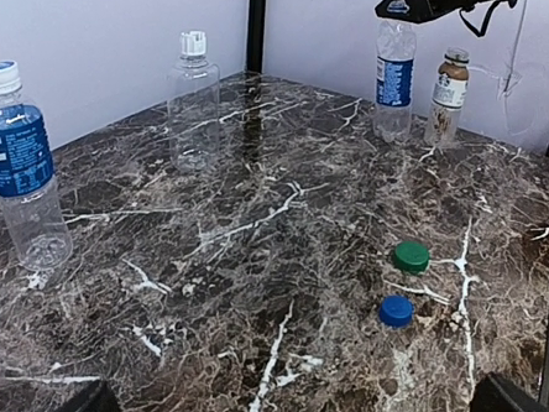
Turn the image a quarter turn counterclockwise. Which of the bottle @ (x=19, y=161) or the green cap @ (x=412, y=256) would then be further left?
The bottle

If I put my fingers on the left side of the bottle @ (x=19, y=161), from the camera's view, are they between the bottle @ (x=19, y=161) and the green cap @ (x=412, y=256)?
No

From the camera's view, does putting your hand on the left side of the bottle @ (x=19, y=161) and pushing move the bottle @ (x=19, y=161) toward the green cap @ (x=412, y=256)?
Yes

